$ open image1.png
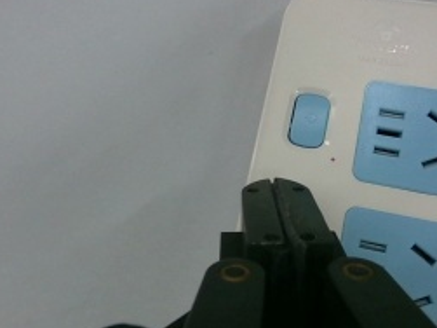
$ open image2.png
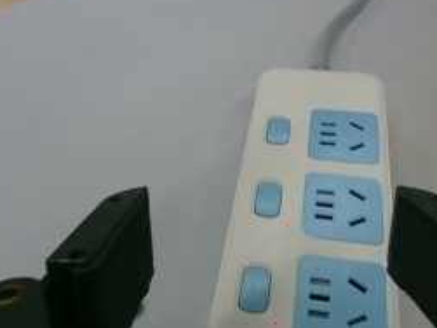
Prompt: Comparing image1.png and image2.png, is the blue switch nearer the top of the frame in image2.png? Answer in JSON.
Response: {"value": "no"}

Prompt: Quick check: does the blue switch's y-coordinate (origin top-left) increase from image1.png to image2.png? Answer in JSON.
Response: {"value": "yes"}

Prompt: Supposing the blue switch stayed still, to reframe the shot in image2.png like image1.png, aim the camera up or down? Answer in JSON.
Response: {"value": "down"}

